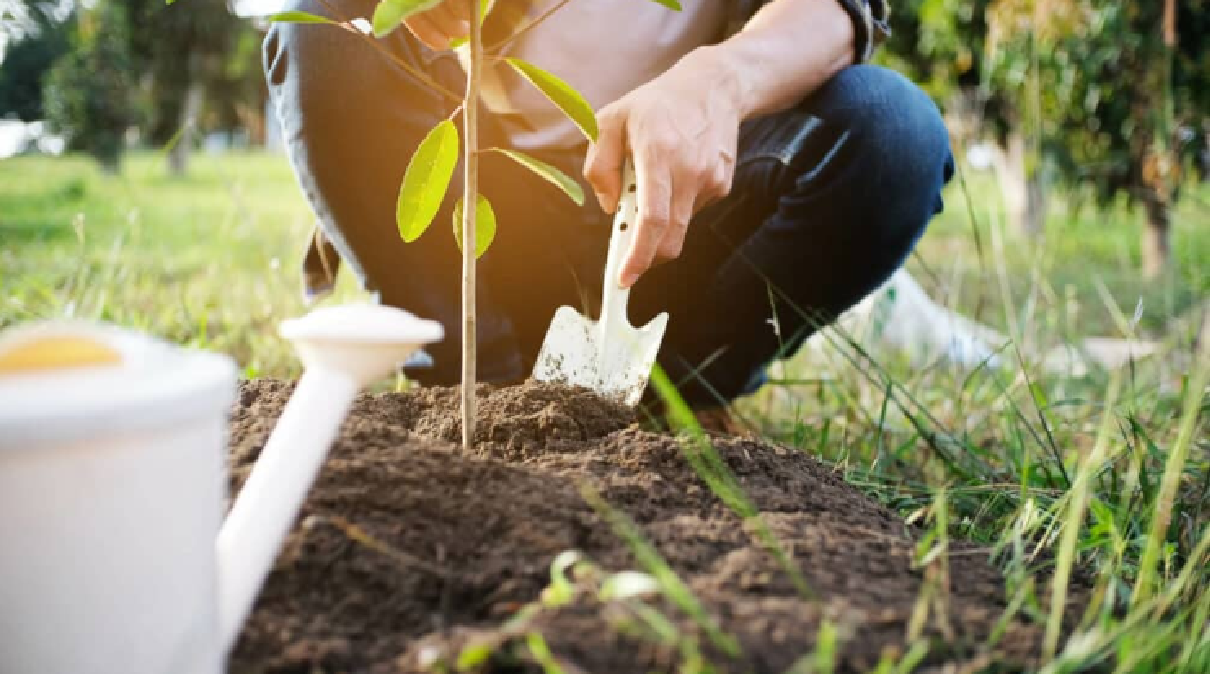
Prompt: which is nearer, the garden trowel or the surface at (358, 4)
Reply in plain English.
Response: The garden trowel is closer.

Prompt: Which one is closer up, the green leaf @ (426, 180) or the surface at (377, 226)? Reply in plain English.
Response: Looks like the green leaf @ (426, 180).

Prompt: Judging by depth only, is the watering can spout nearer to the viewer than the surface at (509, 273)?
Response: yes

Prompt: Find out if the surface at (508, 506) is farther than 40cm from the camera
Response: yes

